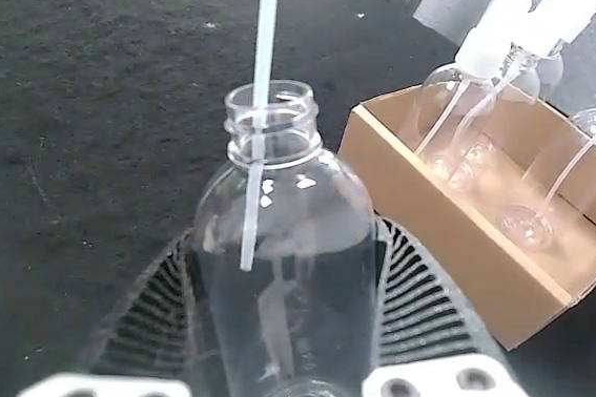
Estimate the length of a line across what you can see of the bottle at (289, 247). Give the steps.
Real size ≈ 4.5 cm
Opposite edges: (193, 250), (374, 246)
Size in pixels = √((374 − 193)² + (250 − 246)²) = 181 px
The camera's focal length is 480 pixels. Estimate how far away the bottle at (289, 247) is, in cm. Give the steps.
Depth = focal length × real size / size in pixels = 480 × 4.5 / 181 = 11.9 cm
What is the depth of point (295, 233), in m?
0.111
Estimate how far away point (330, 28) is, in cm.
44.9
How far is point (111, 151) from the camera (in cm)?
28.4
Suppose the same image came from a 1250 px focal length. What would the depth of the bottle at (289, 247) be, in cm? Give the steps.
Depth = focal length × real size / size in pixels = 1250 × 4.5 / 181 = 31.1 cm
